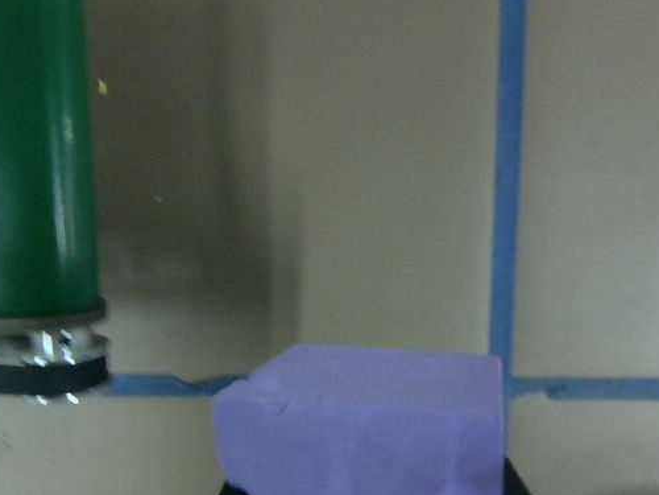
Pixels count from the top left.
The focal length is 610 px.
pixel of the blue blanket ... No blue blanket in this image.
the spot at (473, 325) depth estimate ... 0.253 metres.
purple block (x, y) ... (367, 460)
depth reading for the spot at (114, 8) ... 0.237 metres.
